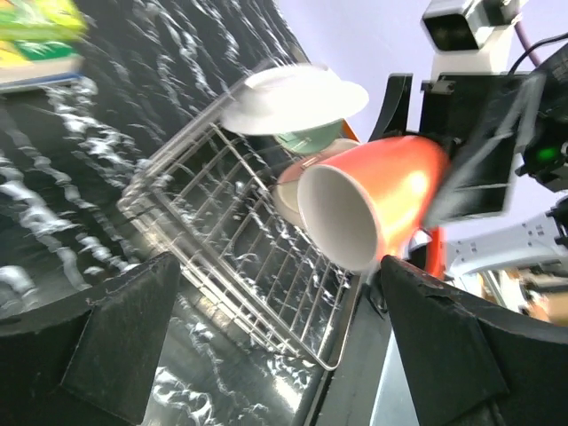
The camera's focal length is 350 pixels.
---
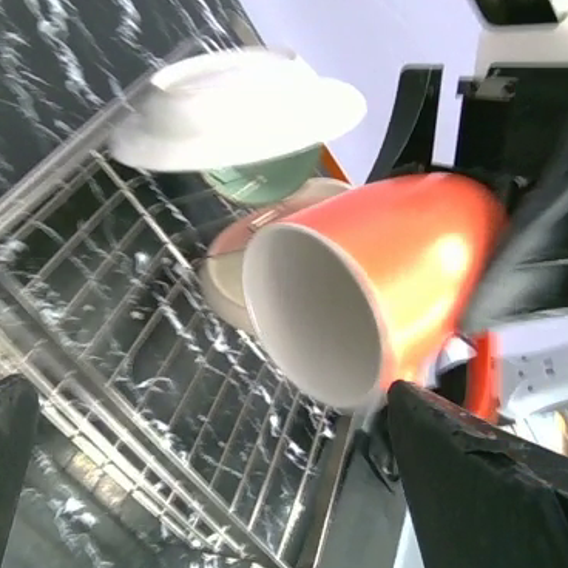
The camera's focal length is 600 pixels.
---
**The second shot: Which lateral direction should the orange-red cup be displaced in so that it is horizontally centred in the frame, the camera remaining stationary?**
left

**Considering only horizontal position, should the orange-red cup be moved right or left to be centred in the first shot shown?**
left

